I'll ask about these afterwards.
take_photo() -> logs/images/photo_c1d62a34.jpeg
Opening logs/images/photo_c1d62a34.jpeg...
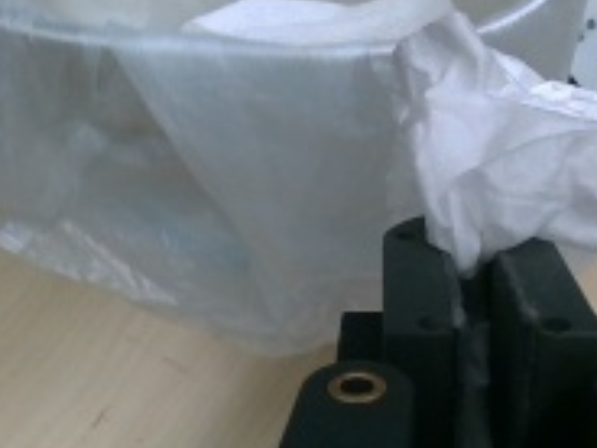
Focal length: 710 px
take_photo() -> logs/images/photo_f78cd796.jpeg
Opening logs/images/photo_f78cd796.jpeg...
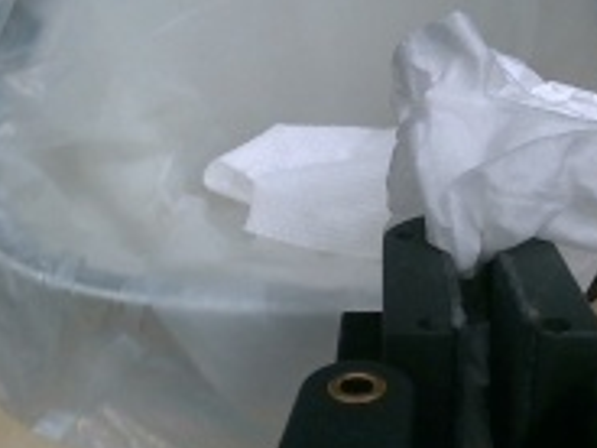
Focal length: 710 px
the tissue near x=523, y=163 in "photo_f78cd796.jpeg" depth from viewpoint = 102 mm.
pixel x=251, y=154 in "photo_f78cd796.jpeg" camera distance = 325 mm.
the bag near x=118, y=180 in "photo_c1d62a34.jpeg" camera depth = 241 mm.
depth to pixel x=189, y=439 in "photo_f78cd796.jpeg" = 259 mm.
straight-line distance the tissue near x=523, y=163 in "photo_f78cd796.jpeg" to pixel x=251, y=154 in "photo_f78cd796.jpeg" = 231 mm.
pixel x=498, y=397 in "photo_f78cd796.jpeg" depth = 88 mm.
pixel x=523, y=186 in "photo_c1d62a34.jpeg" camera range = 100 mm.
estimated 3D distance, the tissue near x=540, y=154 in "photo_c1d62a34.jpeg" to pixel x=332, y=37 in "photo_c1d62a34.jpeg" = 209 mm.
